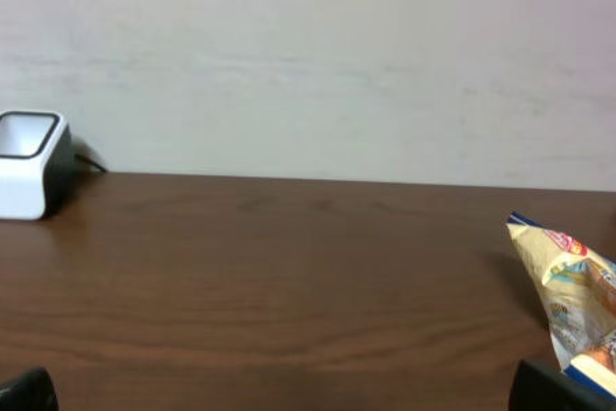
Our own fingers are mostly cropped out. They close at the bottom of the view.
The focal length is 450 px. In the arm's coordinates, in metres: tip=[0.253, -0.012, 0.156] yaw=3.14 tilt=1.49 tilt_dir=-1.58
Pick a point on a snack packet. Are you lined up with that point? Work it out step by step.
Snack packet: at (592, 292)
Spot straight below the gripper: below the image
Error right in the image ≈ 0.233 m
Error up in the image ≈ 0.197 m
Image right, in the arm's axes = (cos(yaw), sin(yaw)) = (cos(3.14), sin(3.14)) = (-1.000, 0.002)
Image up, in the arm's axes = (-sin(yaw), cos(yaw)) = (-0.002, -1.000)
Move = error right × image right + error up × image up = 0.233 × (-1.000, 0.002) + 0.197 × (-0.002, -1.000) = (-0.233, -0.197) m
New position = tip + move = (0.253, -0.012) + (-0.233, -0.197) = (0.020, -0.209) m
Distance to move = √((-0.233)² + (-0.197)²) = 0.305 m
Lined up (within 0.02 m)? 0.305 ≥ 0.02, so no
